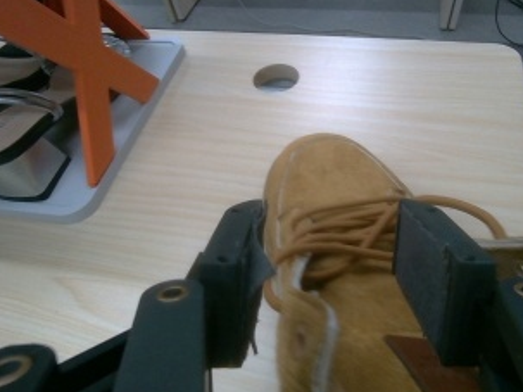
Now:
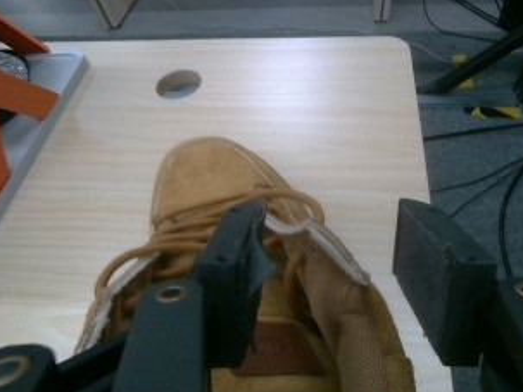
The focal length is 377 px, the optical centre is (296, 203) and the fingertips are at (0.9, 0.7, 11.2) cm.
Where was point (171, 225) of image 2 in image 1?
[312, 224]
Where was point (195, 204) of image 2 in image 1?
[333, 204]
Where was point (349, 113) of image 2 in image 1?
[457, 121]
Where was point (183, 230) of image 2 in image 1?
[324, 230]
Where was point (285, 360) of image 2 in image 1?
[467, 387]
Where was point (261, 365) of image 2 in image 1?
[452, 391]
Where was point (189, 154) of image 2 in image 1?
[312, 150]
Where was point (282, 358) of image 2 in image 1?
[463, 385]
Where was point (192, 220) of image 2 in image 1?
[333, 220]
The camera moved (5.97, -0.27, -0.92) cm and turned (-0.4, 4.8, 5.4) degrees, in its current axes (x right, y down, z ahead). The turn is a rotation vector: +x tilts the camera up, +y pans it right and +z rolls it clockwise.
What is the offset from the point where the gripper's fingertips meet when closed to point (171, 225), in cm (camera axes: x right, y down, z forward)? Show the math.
In image 1: (312, 224)
Lens distortion: small
With the camera's turn undone = (312, 224) rotated by (0.4, -4.8, -5.4) degrees = (282, 221)
Parallax in x = 282 − 171 = 111 px
Pixels from centre = 282 − 296 = -14 px
Depth = (focal length × move right − pixels from centre × move ahead) / parallax = (377 × 5.97 − (-14) × (-0.92)) / 111 = (2250.69 − 12.88) / 111 = 2237.81 / 111 = 20.2 cm
Right of the camera = (x − centre x) × depth / focal length = (171 − 296) × 20.2 / 377 = -6.7 cm
Down from the camera = (y − centre y) × depth / focal length = (225 − 203) × 20.2 / 377 = 1.2 cm
From the fingertips = (right, down, depth) − fingertips = (-6.7, 1.2, 20.2) − (0.9, 0.7, 11.2) = (-7.6, 0.5, 9.0) cm
Is that point where the fingertips would close? no
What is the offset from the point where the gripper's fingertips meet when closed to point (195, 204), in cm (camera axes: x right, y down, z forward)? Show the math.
In image 1: (333, 204)
Lens distortion: small
With the camera's turn undone = (333, 204) rotated by (0.4, -4.8, -5.4) degrees = (301, 199)
Parallax in x = 301 − 195 = 106 px
Pixels from centre = 301 − 296 = 5 px
Depth = (focal length × move right − pixels from centre × move ahead) / parallax = (377 × 5.97 − 5 × (-0.92)) / 106 = (2250.69 − (-4.6)) / 106 = 2255.29 / 106 = 21.3 cm
Right of the camera = (x − centre x) × depth / focal length = (195 − 296) × 21.3 / 377 = -5.7 cm
Down from the camera = (y − centre y) × depth / focal length = (204 − 203) × 21.3 / 377 = 0.1 cm
From the fingertips = (right, down, depth) − fingertips = (-5.7, 0.1, 21.3) − (0.9, 0.7, 11.2) = (-6.6, -0.6, 10.1) cm
Is that point where the fingertips would close? no
